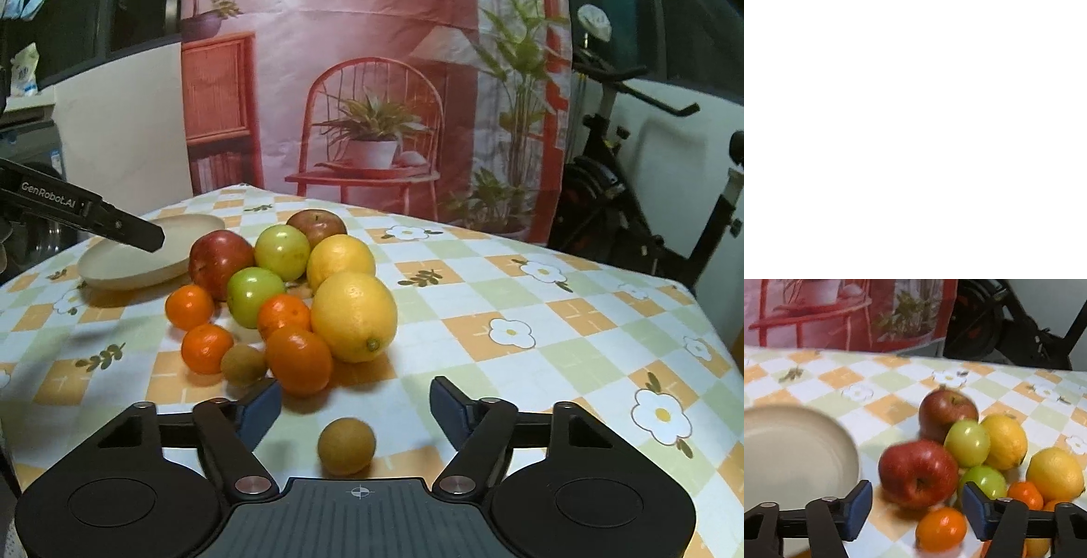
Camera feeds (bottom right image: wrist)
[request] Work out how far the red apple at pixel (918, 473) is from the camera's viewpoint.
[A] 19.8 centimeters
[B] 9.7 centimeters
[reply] A
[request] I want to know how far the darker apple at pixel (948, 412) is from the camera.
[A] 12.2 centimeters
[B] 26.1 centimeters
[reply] B
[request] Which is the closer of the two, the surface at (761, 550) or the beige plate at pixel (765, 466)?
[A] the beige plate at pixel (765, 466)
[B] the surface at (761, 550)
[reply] B
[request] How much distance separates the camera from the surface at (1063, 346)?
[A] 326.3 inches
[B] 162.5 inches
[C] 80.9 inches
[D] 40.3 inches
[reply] D
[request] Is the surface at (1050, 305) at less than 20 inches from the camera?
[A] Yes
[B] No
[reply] B
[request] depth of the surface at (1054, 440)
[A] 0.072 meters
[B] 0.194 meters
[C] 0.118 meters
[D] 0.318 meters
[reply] D
